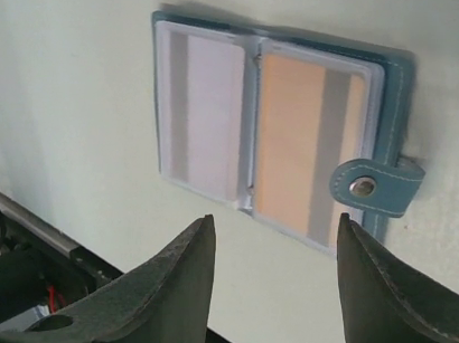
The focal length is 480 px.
Quick check: width of the card holder seen at (283, 103)?
9.9 centimeters
Depth estimate for the card holder seen at (283, 103), please.
22.5 centimeters
From the camera, how far is the small shiny metal stud seen at (363, 187)?
18.4 centimeters
